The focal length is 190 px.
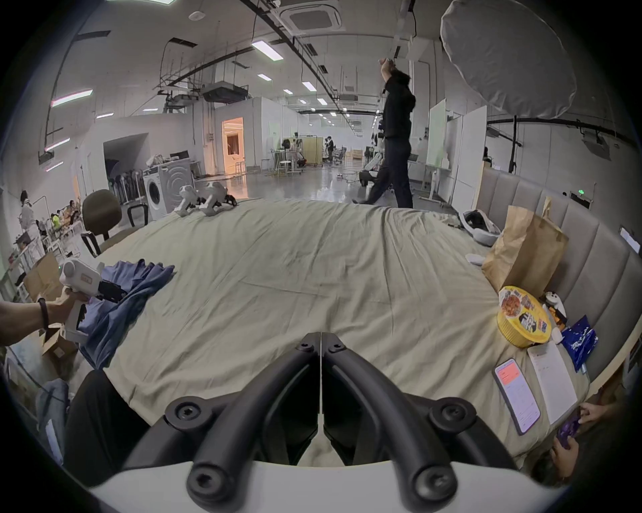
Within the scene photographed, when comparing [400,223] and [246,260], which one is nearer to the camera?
[246,260]

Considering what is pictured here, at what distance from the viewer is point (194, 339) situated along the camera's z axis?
284 millimetres

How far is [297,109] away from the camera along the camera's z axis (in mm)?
5766

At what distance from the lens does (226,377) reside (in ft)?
0.775

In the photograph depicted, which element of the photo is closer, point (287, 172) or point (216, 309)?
point (216, 309)

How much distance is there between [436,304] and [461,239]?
0.484 meters

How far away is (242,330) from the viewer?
0.317 metres

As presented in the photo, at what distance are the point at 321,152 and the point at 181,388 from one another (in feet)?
23.439

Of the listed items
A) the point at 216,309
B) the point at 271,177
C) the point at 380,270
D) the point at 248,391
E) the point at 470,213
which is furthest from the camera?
the point at 271,177

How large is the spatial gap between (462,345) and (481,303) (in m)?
0.168

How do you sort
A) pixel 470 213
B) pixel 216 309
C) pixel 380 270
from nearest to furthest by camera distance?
pixel 216 309
pixel 380 270
pixel 470 213

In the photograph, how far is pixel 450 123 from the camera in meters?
2.595

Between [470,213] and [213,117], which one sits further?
[213,117]

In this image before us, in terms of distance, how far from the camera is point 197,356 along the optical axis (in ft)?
0.846

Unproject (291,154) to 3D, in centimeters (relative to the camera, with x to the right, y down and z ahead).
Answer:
(-96.7, -338.0, 564.5)

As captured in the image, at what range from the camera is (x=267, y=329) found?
0.325 metres

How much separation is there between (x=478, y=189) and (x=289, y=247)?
44.18 inches

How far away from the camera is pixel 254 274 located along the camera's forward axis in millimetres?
462

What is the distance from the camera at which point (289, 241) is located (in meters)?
0.619

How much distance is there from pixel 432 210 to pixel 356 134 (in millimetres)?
4846

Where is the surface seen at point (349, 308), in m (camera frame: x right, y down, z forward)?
(0.059, 0.106, 0.376)

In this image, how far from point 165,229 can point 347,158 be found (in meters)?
6.529

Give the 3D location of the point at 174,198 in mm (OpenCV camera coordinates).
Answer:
(-2004, -806, 2023)
